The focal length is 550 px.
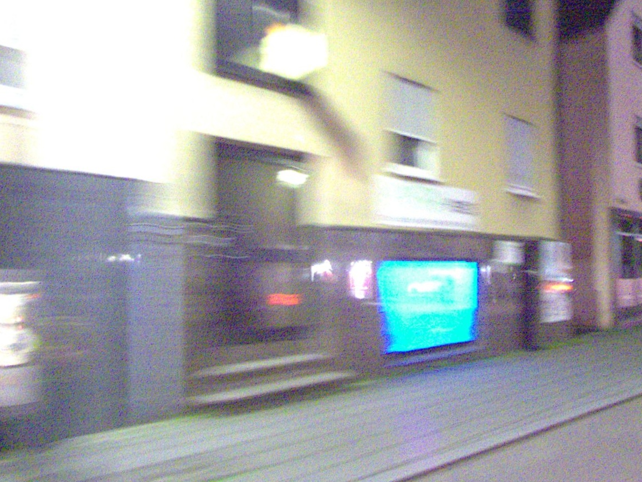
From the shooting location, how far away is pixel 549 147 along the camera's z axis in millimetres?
11210

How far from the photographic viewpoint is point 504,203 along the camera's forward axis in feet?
32.6

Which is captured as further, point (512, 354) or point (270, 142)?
point (512, 354)

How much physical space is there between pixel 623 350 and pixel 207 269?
7670mm

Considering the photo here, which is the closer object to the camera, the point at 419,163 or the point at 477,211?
the point at 419,163

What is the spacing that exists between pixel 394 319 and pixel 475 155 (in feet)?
10.1

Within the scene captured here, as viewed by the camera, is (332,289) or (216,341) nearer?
(216,341)

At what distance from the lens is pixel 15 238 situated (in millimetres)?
4528

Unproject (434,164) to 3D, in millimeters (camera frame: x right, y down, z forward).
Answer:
(1783, -1157, 8653)

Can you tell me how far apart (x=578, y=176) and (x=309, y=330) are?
10379mm

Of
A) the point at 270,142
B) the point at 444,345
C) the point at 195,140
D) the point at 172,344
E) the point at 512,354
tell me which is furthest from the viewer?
the point at 512,354

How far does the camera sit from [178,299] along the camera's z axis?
5499 mm

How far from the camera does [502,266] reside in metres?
9.54

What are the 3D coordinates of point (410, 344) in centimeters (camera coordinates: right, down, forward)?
(141, 158, 860)

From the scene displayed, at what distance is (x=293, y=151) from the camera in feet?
22.5

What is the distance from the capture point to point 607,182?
44.8 feet

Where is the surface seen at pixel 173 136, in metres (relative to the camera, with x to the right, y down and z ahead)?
(-1.49, -1.02, 5.67)

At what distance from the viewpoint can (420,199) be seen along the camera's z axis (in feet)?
27.2

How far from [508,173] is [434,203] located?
7.64ft

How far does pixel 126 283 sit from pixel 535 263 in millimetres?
8153

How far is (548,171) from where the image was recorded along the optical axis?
1120 centimetres

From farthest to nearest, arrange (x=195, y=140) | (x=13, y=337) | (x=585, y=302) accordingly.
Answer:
(x=585, y=302) → (x=195, y=140) → (x=13, y=337)

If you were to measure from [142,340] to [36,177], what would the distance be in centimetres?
166
